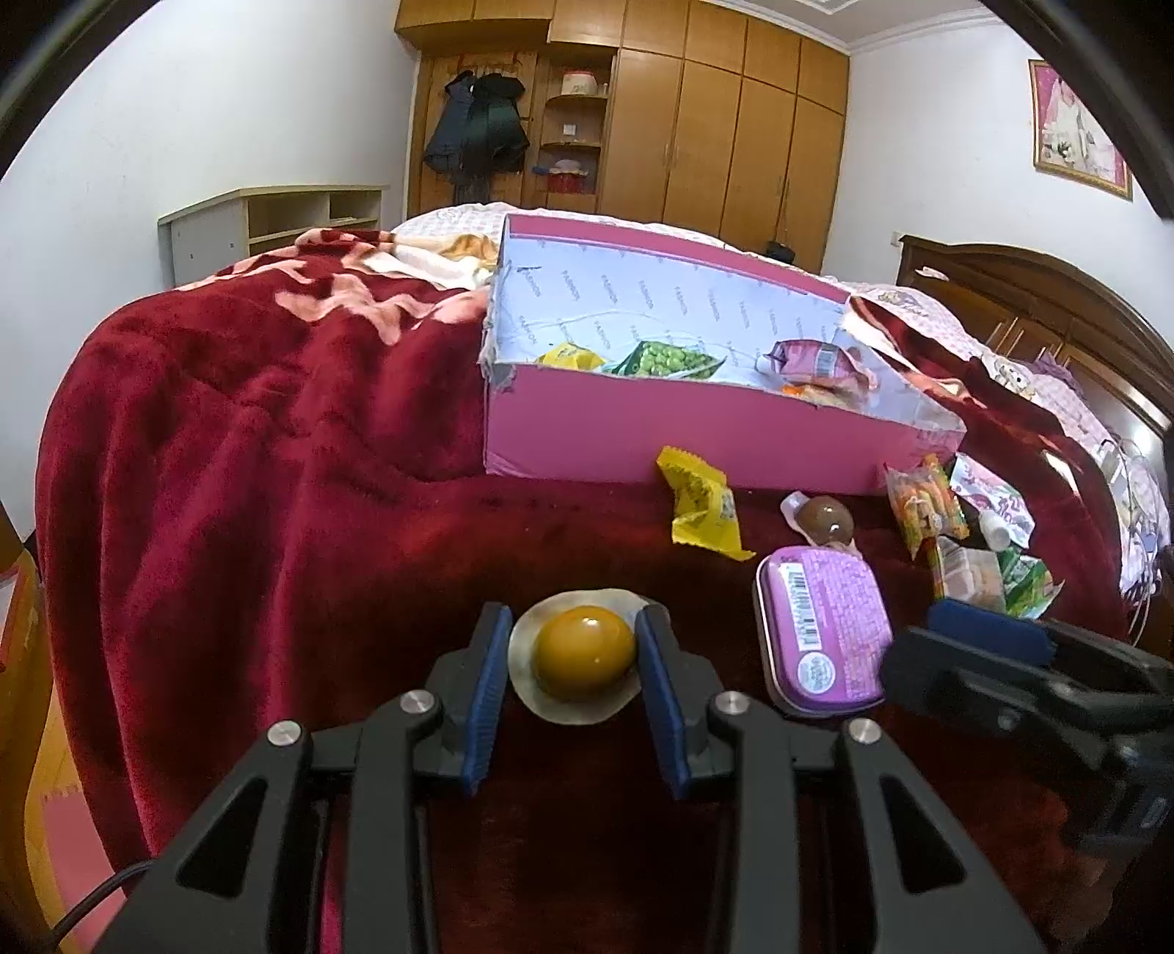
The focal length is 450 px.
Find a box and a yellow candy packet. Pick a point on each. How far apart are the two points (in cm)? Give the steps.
Box: at (601, 286), depth ≈ 28.0 cm
Yellow candy packet: at (703, 521), depth ≈ 14.0 cm
Difference in the image plane ≈ 15.3 cm
Depth difference = 28.0 - 14.0 = 14.0 cm
Total distance = √(difference in the image plane² + depth difference²) = √(15.3² + 14.0²) = 20.7 cm
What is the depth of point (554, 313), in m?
0.289
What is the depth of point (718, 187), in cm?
224.5
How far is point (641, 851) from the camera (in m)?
0.086
